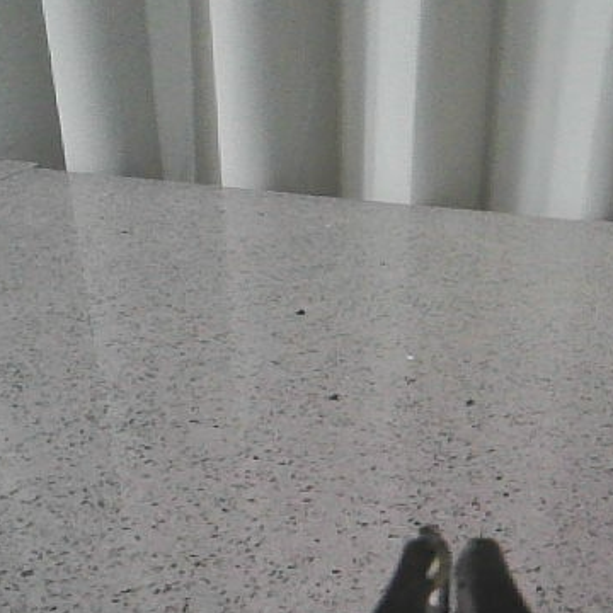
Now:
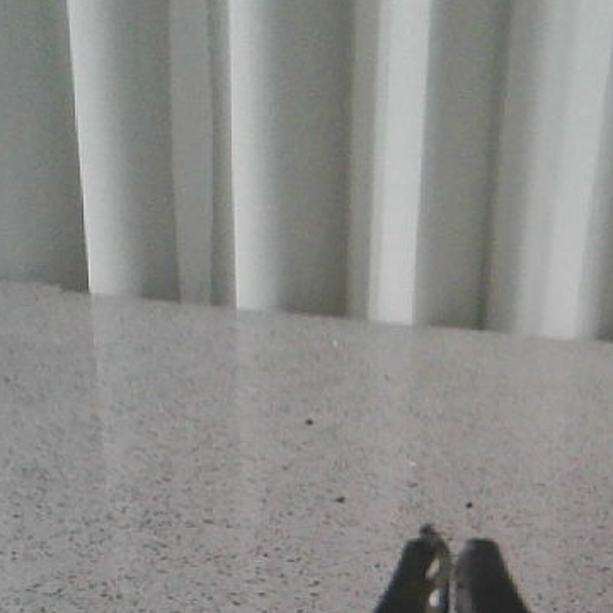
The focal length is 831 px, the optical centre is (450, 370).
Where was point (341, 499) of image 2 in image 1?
[335, 397]
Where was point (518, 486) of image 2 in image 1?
[521, 381]
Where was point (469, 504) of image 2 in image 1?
[469, 402]
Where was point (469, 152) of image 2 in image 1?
[470, 10]
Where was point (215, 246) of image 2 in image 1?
[197, 117]
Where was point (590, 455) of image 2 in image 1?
[597, 347]
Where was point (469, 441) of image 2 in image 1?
[469, 333]
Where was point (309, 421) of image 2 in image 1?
[300, 311]
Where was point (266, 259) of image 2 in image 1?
[252, 133]
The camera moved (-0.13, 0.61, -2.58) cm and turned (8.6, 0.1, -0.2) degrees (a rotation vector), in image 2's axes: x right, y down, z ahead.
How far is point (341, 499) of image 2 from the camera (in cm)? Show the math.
In image 1: (335, 397)
Lens distortion: small
Corrected for the turn = (335, 397) rotated by (-8.6, -0.1, 0.2) degrees = (331, 523)
Disparity in y = 523 - 499 = 24 px
Pixels from centre = 523 - 370 = 153 px
Depth = (focal length × move down - pixels from centre × move ahead) / disparity = (831 × 0.61 - 153 × (-2.58)) / 24 = (506.91 - (-394.74)) / 24 = 901.65 / 24 = 37.6 cm
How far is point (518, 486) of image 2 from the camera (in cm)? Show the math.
In image 1: (521, 381)
Lens distortion: small
Corrected for the turn = (521, 381) rotated by (-8.6, -0.1, 0.2) degrees = (520, 507)
Disparity in y = 507 - 486 = 21 px
Pixels from centre = 507 - 370 = 137 px
Depth = (focal length × move down - pixels from centre × move ahead) / disparity = (831 × 0.61 - 137 × (-2.58)) / 21 = (506.91 - (-353.46)) / 21 = 860.37 / 21 = 41.0 cm
